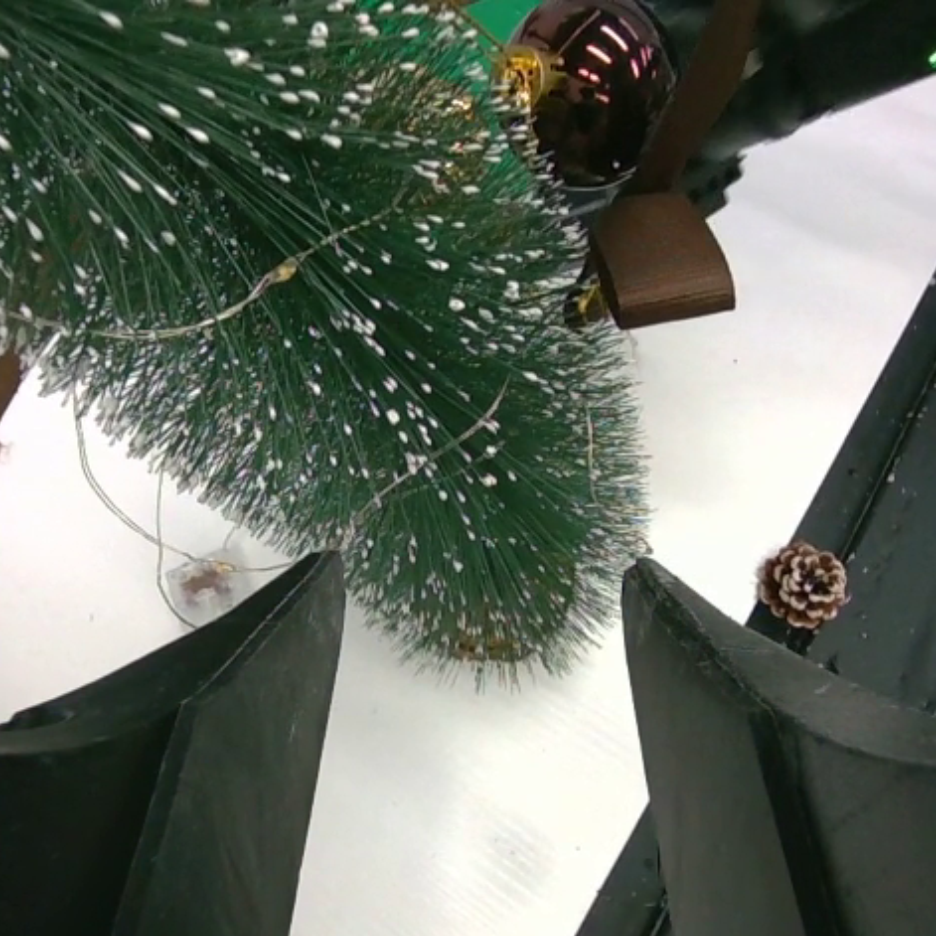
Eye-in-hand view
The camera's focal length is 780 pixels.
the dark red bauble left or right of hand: right
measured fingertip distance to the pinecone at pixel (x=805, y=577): 11 in
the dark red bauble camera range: 6 in
